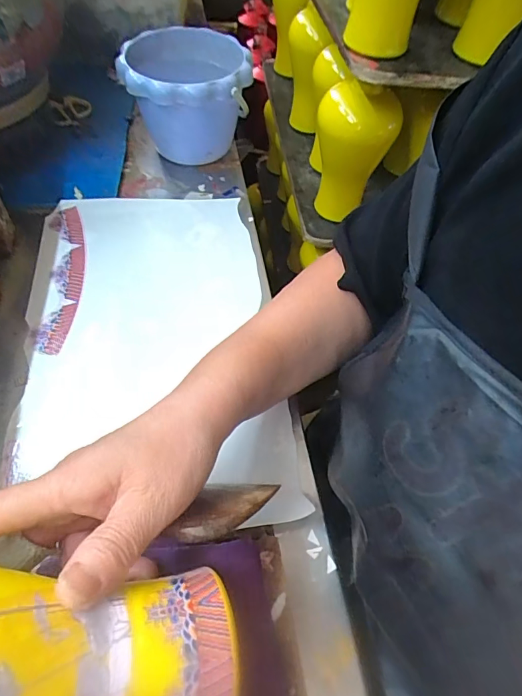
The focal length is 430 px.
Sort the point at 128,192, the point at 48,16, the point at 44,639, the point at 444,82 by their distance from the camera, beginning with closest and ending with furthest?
the point at 44,639 → the point at 444,82 → the point at 128,192 → the point at 48,16

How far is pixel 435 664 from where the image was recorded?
207mm

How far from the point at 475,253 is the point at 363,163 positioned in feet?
1.342

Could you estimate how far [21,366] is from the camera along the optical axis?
0.380 meters

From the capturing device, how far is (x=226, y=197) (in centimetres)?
54.7

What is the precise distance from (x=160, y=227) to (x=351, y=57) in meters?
0.267

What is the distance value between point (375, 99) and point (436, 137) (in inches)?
12.64

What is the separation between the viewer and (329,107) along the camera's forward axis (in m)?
0.534

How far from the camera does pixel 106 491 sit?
0.205 metres

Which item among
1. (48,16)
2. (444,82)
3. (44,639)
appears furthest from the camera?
(48,16)

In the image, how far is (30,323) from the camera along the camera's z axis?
410 mm

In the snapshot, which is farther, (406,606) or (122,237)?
(122,237)

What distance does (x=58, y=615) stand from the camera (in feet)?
0.551

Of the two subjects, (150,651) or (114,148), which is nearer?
(150,651)

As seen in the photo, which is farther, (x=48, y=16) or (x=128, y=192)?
(x=48, y=16)

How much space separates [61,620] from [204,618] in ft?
0.192

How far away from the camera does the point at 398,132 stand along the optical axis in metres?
0.546

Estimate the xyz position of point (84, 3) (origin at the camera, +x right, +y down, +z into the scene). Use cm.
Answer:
(-24.4, -47.6, 58.8)

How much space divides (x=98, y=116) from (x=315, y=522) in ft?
2.047

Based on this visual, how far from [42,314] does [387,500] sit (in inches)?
14.04

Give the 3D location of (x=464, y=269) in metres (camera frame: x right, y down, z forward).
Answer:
(0.100, -0.039, 0.209)

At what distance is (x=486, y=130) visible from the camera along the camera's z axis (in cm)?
20.9

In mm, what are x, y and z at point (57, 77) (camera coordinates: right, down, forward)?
(-332, -442, 695)
